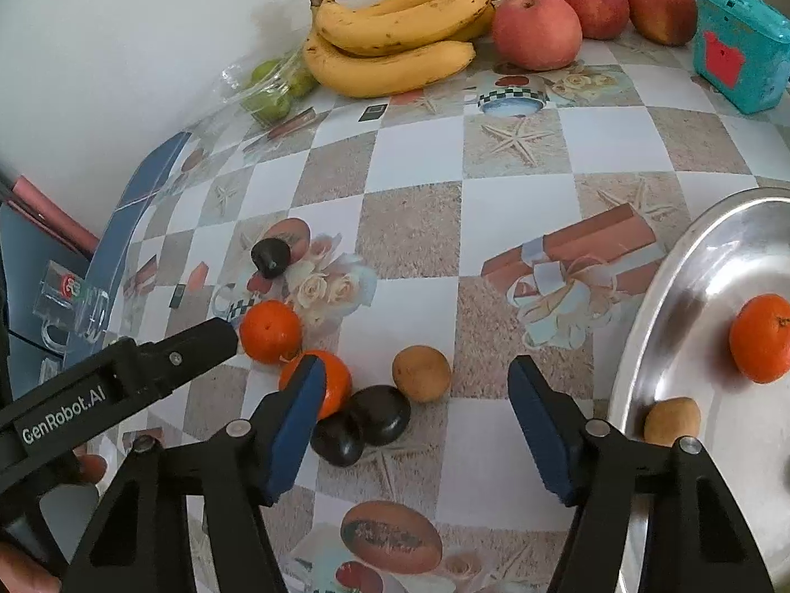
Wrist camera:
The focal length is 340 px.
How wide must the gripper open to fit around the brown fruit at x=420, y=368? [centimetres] Roughly 2.6cm.
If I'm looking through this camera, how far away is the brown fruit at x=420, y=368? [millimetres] 141mm, roughly.
